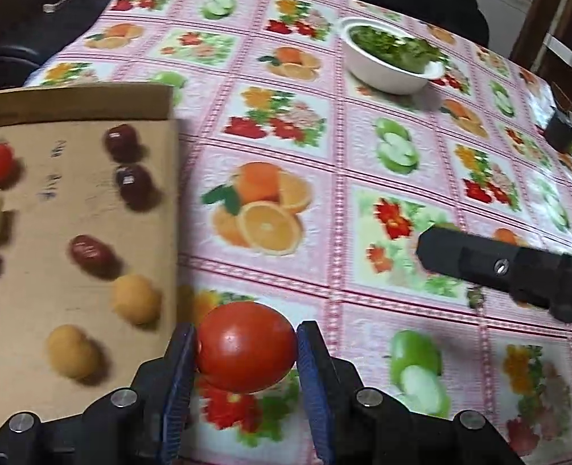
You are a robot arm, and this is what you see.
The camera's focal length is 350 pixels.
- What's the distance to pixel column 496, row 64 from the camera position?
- approx. 53.5 centimeters
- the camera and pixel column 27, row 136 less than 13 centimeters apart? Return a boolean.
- false
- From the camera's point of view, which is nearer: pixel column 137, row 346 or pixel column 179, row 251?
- pixel column 137, row 346
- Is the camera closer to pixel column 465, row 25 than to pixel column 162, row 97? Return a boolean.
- false
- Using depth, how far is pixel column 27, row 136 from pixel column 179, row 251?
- approx. 19.4 centimeters
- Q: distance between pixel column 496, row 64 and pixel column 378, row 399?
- approx. 70.4 centimeters
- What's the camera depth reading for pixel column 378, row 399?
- approx. 7.8 centimeters
